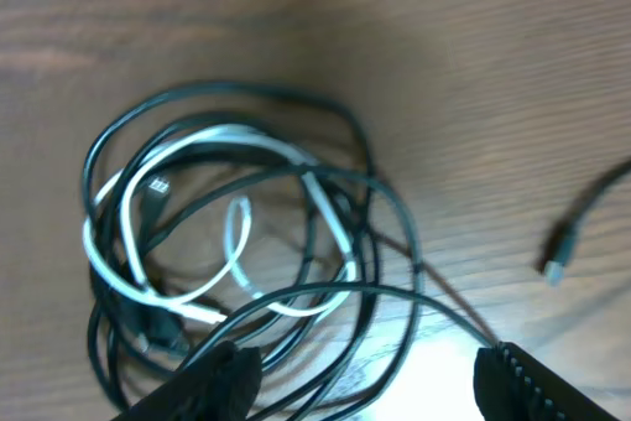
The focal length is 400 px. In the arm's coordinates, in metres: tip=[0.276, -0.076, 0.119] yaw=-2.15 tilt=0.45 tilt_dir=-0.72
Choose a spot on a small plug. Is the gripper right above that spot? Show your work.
Small plug: at (559, 248)
Where the gripper would land: (352, 287)
Offset right in the picture ≈ 0.114 m
Offset up in the picture ≈ 0.020 m
Picture right, in the arm's axes = (cos(yaw), sin(yaw)) = (cos(-2.15), sin(-2.15)) = (-0.547, -0.837)
Picture up, in the arm's axes = (-sin(yaw), cos(yaw)) = (0.837, -0.547)
Move = offset right × picture right + offset up × picture up = 0.114 × (-0.547, -0.837) + 0.020 × (0.837, -0.547) = (-0.046, -0.106) m
Target = tip + move = (0.276, -0.076) + (-0.046, -0.106) = (0.230, -0.182) m
Length of the move = √((-0.046)² + (-0.106)²) = 0.116 m
Lined up (within 0.02 m)? 0.116 ≥ 0.02, so no
